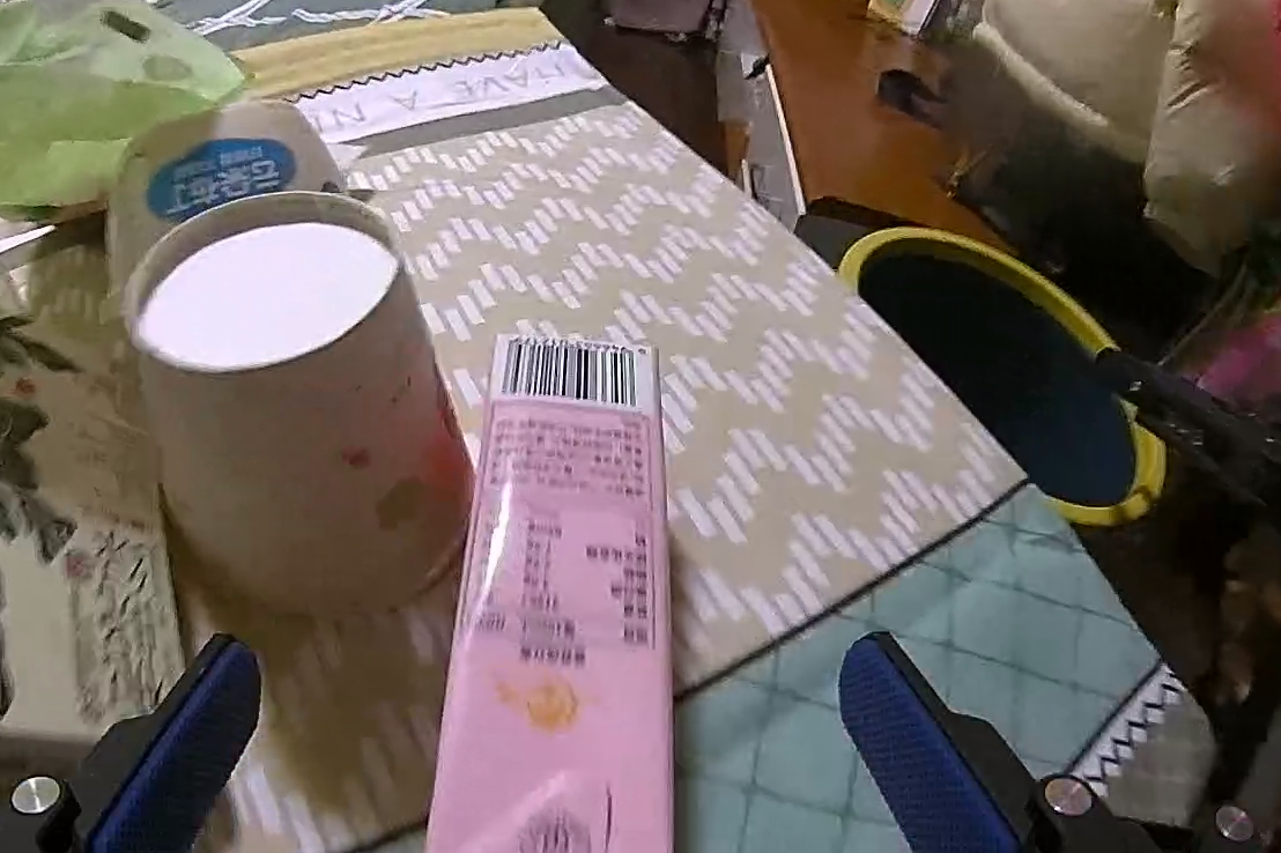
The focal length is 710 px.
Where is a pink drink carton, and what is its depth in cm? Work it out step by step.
Pixel: (564, 623)
Opposite edges: (454, 628), (671, 628)
Apparent span = 671 - 454 = 217 px
True span ≈ 3.8 cm
Distance from the camera = focal length × true span / apparent span = 710 × 3.8 / 217 = 12.4 cm
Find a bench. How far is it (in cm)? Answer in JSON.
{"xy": [776, 370], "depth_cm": 23.8}
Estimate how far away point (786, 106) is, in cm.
85.0
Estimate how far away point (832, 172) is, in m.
0.719
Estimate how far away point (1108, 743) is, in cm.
15.2
